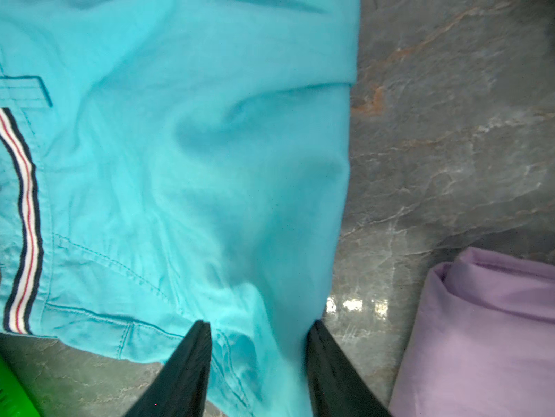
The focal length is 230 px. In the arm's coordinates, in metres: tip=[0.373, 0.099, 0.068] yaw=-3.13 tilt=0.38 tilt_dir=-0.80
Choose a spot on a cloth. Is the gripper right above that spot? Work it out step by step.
Cloth: pixel (146, 128)
Going straight down, the gripper lands at: (277, 273)
Error right in the picture ≈ -0.065 m
Error up in the picture ≈ 0.082 m
Picture right, in the arm's axes = (cos(yaw), sin(yaw)) = (cos(-3.13), sin(-3.13)) = (-1.000, -0.012)
Picture up, in the arm's axes = (-sin(yaw), cos(yaw)) = (0.012, -1.000)
Move = error right × picture right + error up × picture up = -0.065 × (-1.000, -0.012) + 0.082 × (0.012, -1.000) = (0.066, -0.081) m
New position = tip + move = (0.373, 0.099) + (0.066, -0.081) = (0.439, 0.018) m
Distance to move = √(0.066² + (-0.081)²) = 0.104 m
Lined up (within 0.02 m)? 0.104 ≥ 0.02, so no
